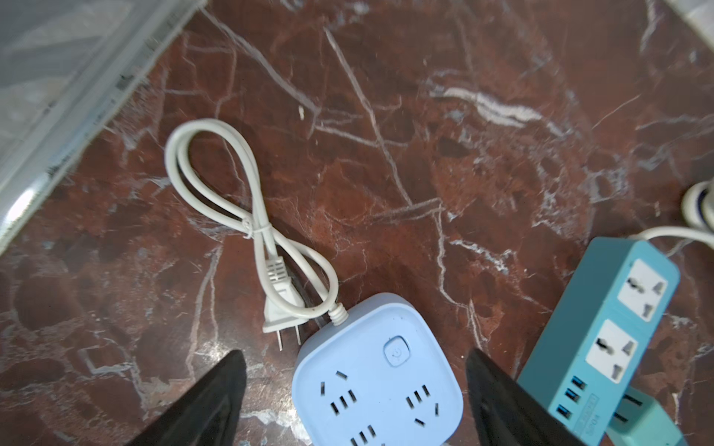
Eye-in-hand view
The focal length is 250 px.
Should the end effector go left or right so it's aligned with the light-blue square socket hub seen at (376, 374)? right
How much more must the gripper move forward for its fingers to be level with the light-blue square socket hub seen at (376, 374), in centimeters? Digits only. 4.4
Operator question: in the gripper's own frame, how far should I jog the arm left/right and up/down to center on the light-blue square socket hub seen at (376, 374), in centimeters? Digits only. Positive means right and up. 1.5, -7.1
